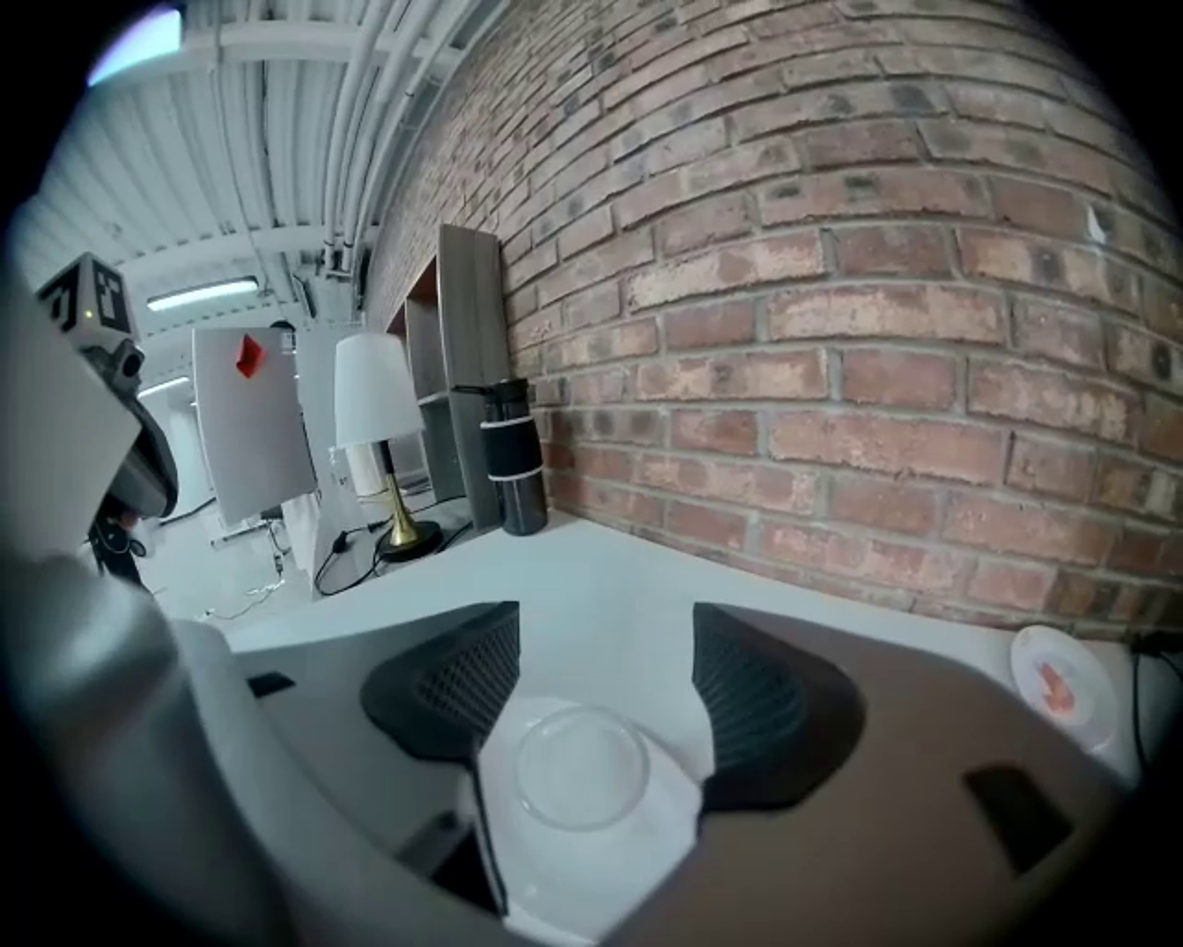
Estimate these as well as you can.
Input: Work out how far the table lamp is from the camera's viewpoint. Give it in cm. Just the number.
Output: 35.9
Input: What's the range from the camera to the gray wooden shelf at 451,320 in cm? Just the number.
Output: 43.6
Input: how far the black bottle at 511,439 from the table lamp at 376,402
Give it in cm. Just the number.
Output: 22.6
